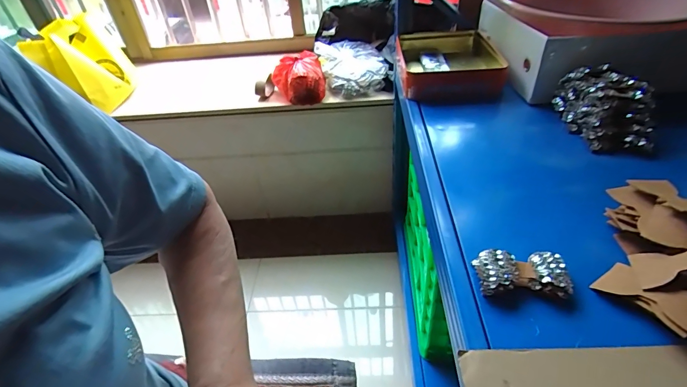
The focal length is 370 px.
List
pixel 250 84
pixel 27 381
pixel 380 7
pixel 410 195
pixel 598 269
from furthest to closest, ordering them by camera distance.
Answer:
pixel 250 84 > pixel 380 7 > pixel 410 195 > pixel 598 269 > pixel 27 381

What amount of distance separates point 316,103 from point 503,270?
34.45 inches

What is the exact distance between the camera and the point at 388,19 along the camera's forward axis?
1.266m

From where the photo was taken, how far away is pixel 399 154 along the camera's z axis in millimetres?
1247

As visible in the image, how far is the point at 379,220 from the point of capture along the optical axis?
4.542 ft

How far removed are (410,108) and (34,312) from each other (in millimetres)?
661

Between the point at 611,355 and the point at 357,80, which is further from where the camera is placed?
the point at 357,80

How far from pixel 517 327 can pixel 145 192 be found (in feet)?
1.141

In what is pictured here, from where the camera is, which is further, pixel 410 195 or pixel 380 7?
pixel 380 7

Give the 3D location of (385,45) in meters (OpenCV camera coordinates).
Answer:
(0.140, -0.499, 1.232)

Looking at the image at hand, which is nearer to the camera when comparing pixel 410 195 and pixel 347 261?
pixel 410 195

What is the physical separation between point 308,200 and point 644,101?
1091mm

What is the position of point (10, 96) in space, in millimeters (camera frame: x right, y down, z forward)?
(-164, -48, 182)

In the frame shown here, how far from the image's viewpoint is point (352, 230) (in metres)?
1.388

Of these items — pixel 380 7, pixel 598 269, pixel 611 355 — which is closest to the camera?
pixel 611 355

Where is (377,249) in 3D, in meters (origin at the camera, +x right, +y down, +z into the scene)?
(0.123, 0.199, 1.310)

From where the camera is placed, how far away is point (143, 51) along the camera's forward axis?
5.070 ft

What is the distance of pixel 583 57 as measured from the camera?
0.680 meters

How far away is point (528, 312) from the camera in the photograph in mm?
364

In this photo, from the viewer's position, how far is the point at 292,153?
1.279m

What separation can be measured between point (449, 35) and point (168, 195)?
0.850 meters

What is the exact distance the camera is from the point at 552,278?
0.366m

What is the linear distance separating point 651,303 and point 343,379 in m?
0.351
